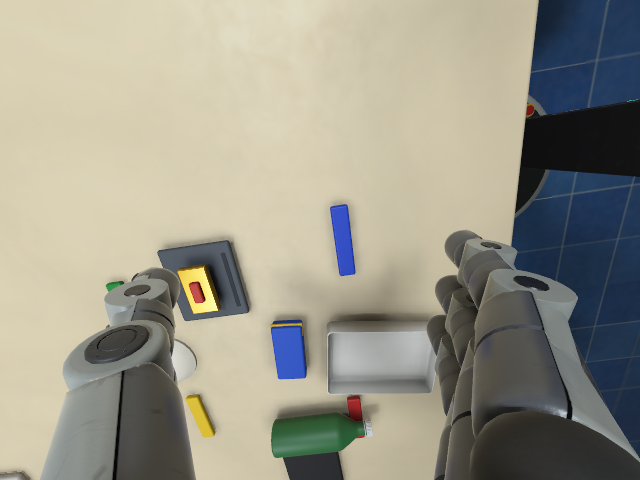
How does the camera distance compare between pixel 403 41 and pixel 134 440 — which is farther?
pixel 403 41

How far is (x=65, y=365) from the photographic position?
0.255 feet

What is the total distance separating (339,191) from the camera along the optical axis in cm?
41.1

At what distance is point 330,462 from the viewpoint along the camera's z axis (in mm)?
622

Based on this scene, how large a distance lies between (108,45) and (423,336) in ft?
2.313

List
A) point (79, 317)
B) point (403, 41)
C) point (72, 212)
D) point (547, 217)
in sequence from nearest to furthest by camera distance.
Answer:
point (403, 41)
point (72, 212)
point (79, 317)
point (547, 217)

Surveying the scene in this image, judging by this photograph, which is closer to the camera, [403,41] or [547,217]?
[403,41]

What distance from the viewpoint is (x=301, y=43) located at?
343mm

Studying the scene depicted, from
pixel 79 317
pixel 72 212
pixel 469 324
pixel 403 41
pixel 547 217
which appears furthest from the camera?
pixel 547 217

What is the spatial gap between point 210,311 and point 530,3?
25.83 inches

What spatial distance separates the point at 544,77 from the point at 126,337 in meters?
1.699

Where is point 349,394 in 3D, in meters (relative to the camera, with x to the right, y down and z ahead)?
(0.061, 0.322, 0.517)

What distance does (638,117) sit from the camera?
0.408 metres

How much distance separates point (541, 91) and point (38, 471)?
7.388ft

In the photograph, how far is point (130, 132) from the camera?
0.380 meters

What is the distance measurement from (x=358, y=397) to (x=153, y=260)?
1.684ft

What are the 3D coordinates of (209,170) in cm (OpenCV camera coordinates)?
(-17.8, -11.2, 39.9)

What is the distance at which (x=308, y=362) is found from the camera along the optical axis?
1.748 ft

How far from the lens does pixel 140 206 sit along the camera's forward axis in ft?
1.373

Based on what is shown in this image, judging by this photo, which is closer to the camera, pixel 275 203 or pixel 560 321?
pixel 560 321

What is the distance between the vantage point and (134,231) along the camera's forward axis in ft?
1.422

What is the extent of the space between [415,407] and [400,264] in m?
0.374

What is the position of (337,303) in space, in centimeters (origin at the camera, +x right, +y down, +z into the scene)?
(3.4, 12.4, 48.3)
